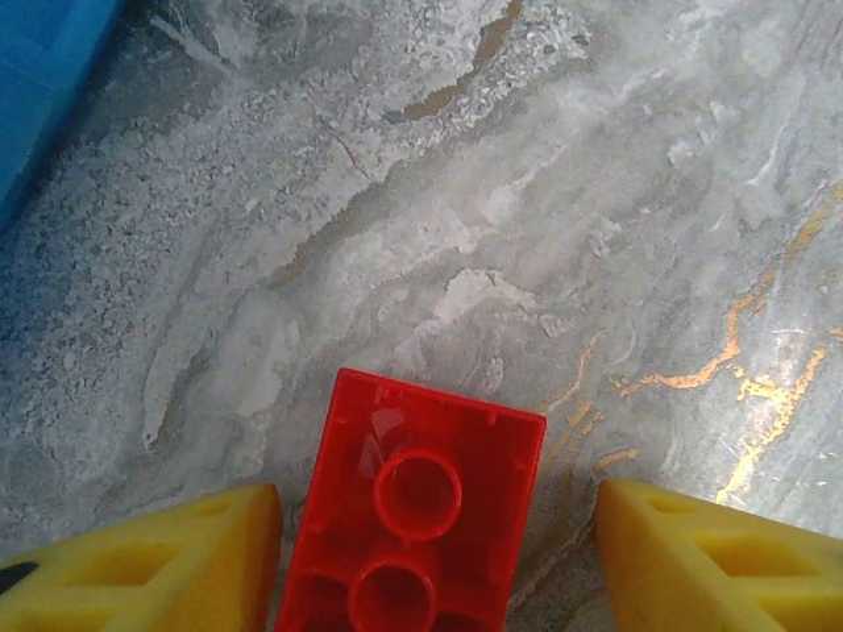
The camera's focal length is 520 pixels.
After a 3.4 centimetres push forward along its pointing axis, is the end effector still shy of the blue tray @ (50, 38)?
No
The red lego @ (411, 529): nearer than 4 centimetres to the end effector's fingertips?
Yes
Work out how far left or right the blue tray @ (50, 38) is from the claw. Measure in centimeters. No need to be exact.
6 centimetres left
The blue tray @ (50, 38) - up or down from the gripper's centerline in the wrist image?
Up
